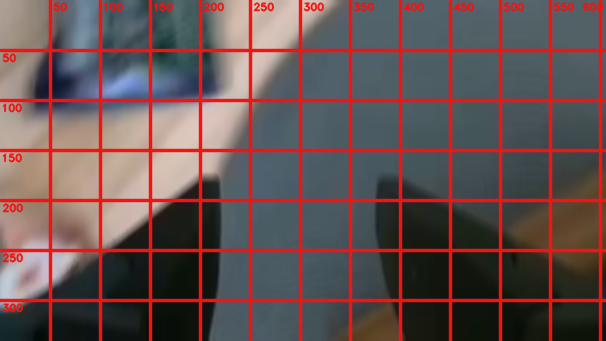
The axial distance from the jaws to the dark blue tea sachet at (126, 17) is 10 cm.
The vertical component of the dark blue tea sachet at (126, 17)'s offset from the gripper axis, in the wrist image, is 2 cm up.
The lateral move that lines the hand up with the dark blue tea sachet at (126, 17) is 6 cm left.
